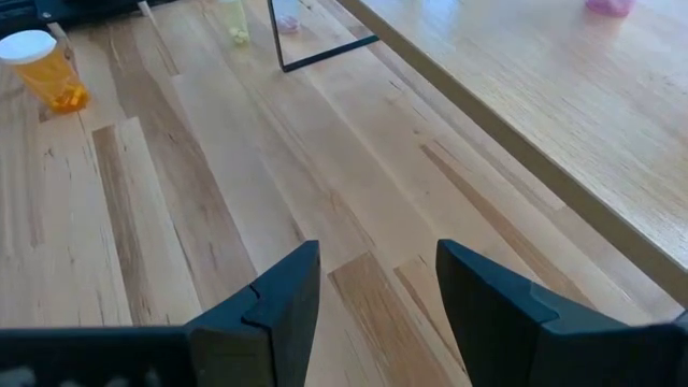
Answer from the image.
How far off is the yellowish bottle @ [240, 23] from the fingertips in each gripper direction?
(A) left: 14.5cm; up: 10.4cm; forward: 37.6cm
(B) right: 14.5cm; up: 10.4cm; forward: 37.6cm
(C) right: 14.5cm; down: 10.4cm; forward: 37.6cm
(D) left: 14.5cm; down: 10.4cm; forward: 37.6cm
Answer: A
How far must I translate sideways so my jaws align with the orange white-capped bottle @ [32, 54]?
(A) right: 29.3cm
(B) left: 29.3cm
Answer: B
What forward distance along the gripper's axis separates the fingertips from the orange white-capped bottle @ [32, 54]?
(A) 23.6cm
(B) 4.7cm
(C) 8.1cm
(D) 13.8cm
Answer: A
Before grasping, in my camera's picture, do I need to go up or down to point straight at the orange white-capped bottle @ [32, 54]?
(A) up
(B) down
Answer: A
